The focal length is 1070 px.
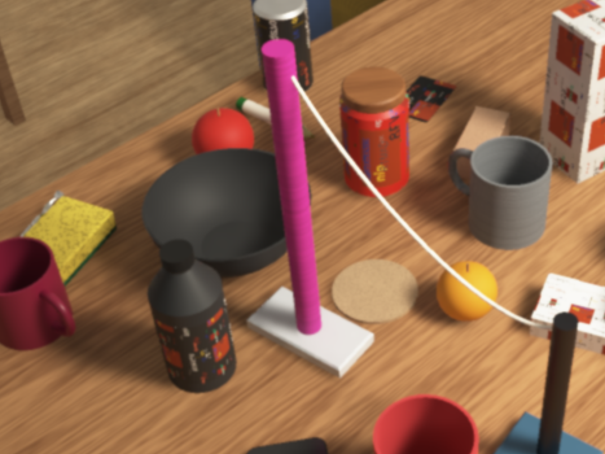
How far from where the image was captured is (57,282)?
3.541 feet

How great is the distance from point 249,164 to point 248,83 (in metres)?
0.231

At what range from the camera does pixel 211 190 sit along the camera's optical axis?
1215mm

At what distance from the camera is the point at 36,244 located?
1.097m

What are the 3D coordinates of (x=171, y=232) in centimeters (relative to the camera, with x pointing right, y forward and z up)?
(-14.3, 117.4, -0.6)

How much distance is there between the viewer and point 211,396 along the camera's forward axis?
1032 mm

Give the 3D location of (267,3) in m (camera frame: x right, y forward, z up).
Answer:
(-0.042, 1.316, 0.273)

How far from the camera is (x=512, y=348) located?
1045mm

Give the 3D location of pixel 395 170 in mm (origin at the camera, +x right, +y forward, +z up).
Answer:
(105, 1197, 63)

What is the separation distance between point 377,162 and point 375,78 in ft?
0.302

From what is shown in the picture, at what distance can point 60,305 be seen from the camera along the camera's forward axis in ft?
3.427

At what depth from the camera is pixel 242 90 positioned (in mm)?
1397

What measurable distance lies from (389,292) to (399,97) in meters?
0.209

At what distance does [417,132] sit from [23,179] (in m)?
1.518

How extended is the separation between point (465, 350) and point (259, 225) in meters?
0.286

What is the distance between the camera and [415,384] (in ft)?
3.353

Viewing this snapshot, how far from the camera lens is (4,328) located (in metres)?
1.076
